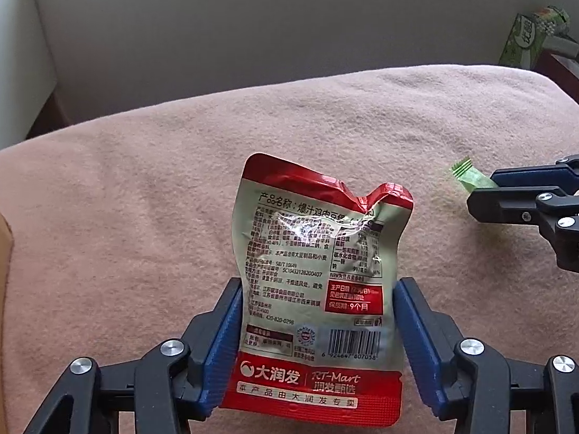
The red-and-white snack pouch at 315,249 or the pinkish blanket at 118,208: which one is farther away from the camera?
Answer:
the pinkish blanket
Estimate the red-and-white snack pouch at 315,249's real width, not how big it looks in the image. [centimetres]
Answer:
roughly 5 cm
